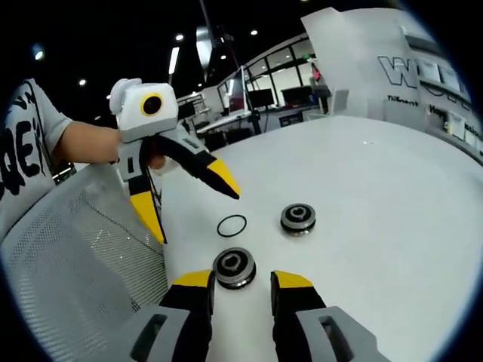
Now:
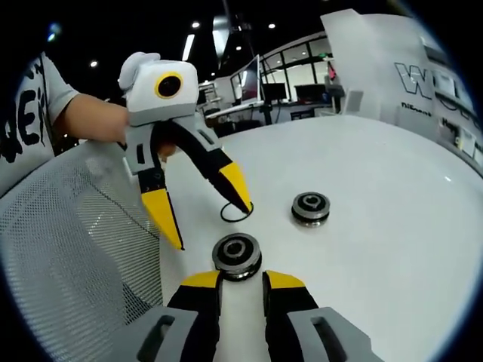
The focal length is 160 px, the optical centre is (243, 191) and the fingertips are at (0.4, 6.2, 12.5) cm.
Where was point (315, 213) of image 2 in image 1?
[302, 224]
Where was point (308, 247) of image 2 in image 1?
[297, 254]
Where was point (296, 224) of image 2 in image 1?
[285, 235]
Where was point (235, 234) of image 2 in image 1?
[231, 248]
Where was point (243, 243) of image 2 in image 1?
[238, 256]
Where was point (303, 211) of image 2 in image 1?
[290, 223]
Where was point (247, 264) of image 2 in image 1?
[243, 274]
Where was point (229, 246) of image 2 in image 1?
[226, 260]
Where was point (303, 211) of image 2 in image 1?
[291, 223]
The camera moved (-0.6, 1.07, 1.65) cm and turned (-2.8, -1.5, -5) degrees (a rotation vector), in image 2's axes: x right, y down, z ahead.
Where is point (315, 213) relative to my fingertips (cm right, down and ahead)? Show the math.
Same point in image 1: (302, 224)
Lens distortion: too large to triangulate
Depth by eye ≈ 14.4 cm
Right of the camera ≈ 7.1 cm
Down from the camera ≈ 2.2 cm
From the fingertips = (right, down, depth) - fingertips = (7.1, 2.2, 14.4) - (0.4, 6.2, 12.5) = (6.7, -4.0, 1.9) cm
Between the fingers? no
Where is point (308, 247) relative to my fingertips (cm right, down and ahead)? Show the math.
Same point in image 1: (297, 254)
Lens distortion: small
Without the rotation = (297, 254) rotated by (2.8, 1.5, 5) degrees = (295, 250)
Disparity in x = 295 - 308 = -13 px
Pixels from centre = 295 - 243 = 52 px
Depth = (focal length * move right - pixels from centre * move ahead) / disparity = (160 * (-0.6) - 52 * 1.65) / (-13) = (-96 - 85.8) / (-13) = -181.8 / (-13) = 14.0 cm
Right of the camera ≈ 6.4 cm
Down from the camera ≈ 5.5 cm
From the fingertips = (right, down, depth) - fingertips = (6.4, 5.5, 14.0) - (0.4, 6.2, 12.5) = (6.0, -0.7, 1.5) cm
Between the fingers? no
